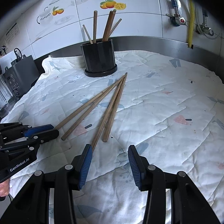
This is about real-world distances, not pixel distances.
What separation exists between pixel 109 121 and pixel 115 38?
34.9 cm

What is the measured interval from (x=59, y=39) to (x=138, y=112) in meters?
0.500

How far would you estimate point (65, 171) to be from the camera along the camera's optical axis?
6.7cm

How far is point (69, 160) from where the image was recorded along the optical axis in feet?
0.440

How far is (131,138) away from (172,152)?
0.212 ft

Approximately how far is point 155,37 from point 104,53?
22.4 cm

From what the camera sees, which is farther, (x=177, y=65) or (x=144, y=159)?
(x=177, y=65)

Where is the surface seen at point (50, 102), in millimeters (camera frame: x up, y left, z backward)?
(30, 168, -255)

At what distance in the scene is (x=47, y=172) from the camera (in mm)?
118

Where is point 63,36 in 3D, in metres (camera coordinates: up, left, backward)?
(0.359, 0.225, -0.367)

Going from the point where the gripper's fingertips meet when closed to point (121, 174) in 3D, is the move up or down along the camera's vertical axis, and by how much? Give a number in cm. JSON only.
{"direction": "down", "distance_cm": 3.1}

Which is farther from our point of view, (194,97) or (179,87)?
(179,87)

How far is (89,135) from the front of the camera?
0.532 feet

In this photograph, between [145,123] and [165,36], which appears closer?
[145,123]

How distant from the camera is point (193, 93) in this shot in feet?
0.706

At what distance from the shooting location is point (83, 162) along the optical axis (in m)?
0.083

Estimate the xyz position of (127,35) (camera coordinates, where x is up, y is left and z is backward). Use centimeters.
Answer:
(30.9, -6.2, -34.2)

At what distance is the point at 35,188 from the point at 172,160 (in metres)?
0.151

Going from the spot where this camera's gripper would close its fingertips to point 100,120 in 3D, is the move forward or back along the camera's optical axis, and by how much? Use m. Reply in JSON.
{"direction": "forward", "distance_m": 0.056}

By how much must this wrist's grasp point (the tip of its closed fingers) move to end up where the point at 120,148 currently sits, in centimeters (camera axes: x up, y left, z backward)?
(-0.6, -1.5, -1.4)

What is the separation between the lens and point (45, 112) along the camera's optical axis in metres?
0.225

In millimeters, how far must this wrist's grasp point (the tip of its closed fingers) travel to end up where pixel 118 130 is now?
43

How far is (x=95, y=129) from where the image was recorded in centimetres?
17.1

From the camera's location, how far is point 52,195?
92 mm

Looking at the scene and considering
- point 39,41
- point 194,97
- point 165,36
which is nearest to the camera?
point 194,97

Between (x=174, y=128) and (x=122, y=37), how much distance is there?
0.372m

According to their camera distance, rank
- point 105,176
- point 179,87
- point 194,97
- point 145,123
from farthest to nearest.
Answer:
point 179,87 > point 194,97 > point 145,123 > point 105,176
